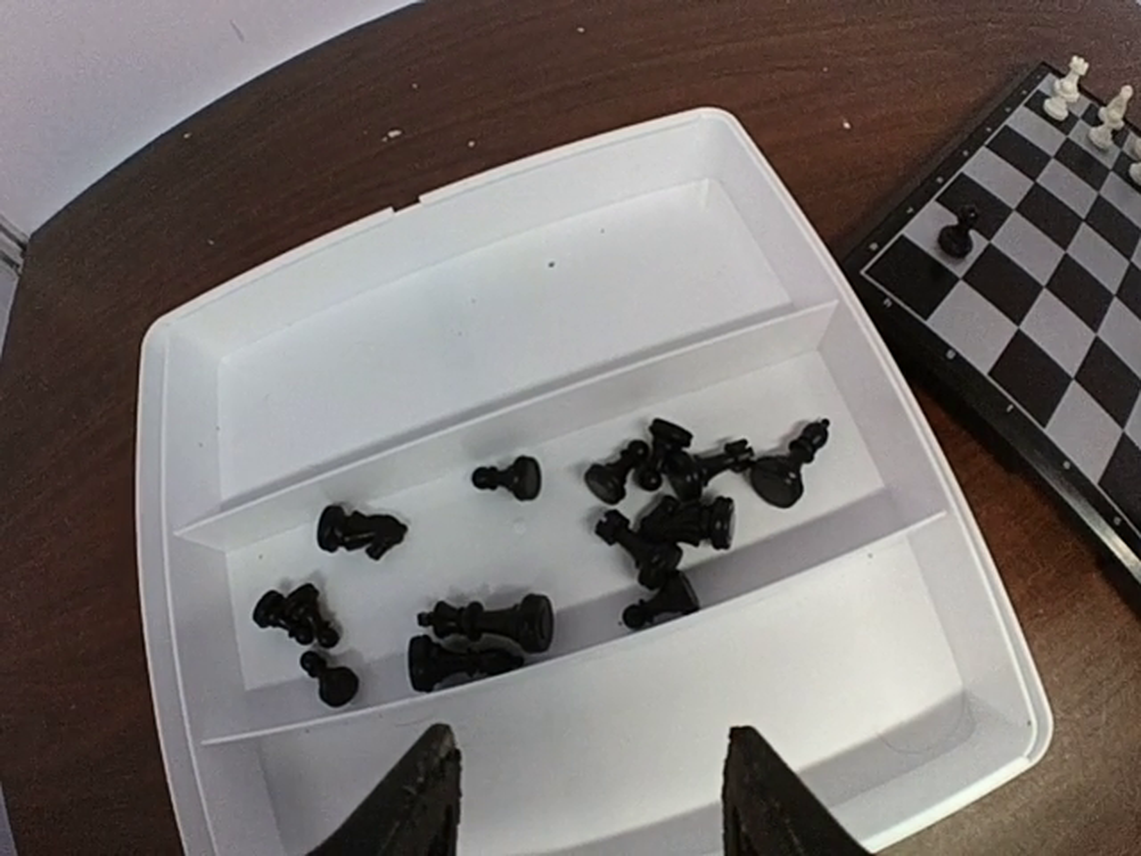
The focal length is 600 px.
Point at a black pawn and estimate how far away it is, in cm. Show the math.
Pixel: (521, 477)
Endpoints: (473, 478), (541, 478)
Size in the image = 541 - 473 = 68 px
True size ~ 2.5 cm
Distance = focal length * true size / size in the image = 600 * 2.5 / 68 = 22.1 cm
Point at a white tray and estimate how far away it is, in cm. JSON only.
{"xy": [615, 280], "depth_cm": 24.2}
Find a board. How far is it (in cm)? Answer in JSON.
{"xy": [1024, 329], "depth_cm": 19.7}
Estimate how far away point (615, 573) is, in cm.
20.0
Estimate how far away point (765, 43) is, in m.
0.299
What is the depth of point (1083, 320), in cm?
19.4
